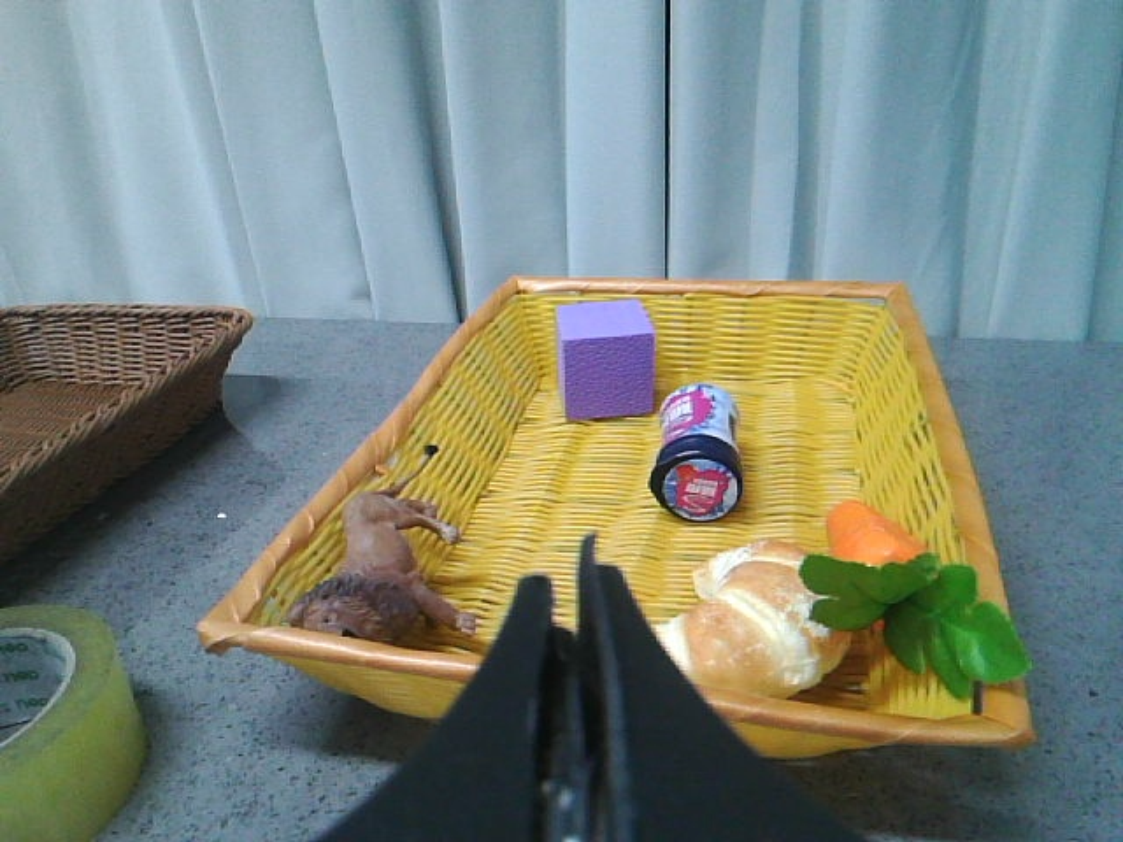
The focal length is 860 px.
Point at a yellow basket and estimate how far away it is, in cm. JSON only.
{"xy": [829, 369], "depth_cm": 60.6}
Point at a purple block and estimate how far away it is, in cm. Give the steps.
Location: (606, 337)
Opposite edges: (604, 302), (607, 416)
Size in the image = sqrt((607 - 604)**2 + (416 - 302)**2) = 114 px
Real size ~ 7.8 cm
Distance from the camera = focal length * real size / size in the image = 860 * 7.8 / 114 = 58.8 cm
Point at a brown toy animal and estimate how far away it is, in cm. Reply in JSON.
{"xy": [376, 597], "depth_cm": 35.6}
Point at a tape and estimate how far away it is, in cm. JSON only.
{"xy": [72, 728], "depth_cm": 31.3}
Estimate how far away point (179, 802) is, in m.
0.338
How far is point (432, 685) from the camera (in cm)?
31.3
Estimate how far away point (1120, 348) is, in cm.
68.0
